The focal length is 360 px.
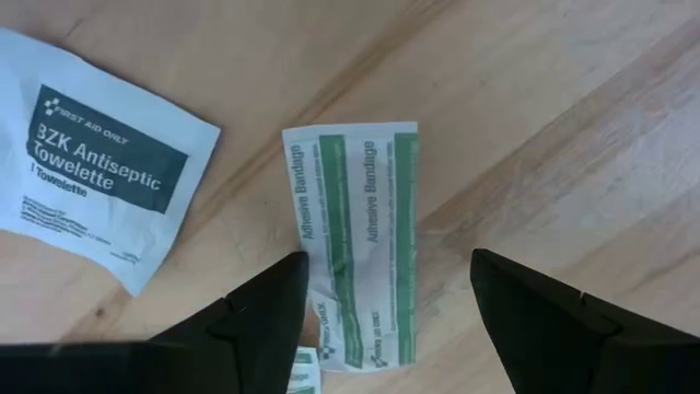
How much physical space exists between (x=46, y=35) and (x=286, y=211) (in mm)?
66

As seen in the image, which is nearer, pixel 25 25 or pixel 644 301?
pixel 25 25

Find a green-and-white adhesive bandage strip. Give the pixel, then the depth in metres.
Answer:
(361,229), 0.101 metres

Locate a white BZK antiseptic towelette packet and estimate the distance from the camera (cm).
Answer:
(94, 164), 8.8 cm

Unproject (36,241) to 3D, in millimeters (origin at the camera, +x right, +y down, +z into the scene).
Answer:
(-87, 11, 97)

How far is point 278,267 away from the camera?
0.092m

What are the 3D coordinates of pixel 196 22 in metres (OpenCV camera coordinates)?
(-0.035, -0.039, 0.077)

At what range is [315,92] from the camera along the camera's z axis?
0.085 meters

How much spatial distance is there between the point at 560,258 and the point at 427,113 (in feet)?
0.210

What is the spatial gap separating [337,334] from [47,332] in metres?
0.091

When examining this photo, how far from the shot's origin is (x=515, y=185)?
98mm

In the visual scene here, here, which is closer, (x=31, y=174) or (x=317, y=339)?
(x=31, y=174)

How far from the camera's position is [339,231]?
0.330 ft

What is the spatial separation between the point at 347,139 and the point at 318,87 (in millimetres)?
14

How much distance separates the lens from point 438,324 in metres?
0.117

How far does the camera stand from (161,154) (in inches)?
3.48

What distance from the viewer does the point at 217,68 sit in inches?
3.20

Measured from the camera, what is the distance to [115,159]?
0.088m
